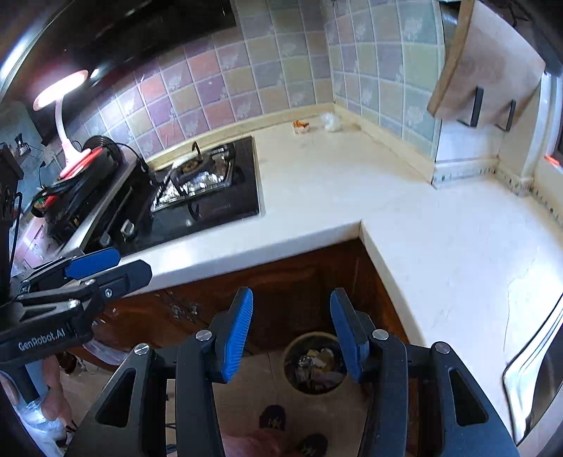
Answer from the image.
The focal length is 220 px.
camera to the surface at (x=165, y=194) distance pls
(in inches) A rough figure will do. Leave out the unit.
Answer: 20
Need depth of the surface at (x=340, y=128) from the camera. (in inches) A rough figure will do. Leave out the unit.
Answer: 24
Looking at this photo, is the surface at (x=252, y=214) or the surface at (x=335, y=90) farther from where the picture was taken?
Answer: surface at (x=335, y=90)
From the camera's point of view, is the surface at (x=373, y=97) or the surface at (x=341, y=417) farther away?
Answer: surface at (x=341, y=417)
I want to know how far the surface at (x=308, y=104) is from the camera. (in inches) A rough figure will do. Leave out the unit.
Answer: 28
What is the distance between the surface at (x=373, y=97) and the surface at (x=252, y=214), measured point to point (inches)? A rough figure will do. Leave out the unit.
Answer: 18
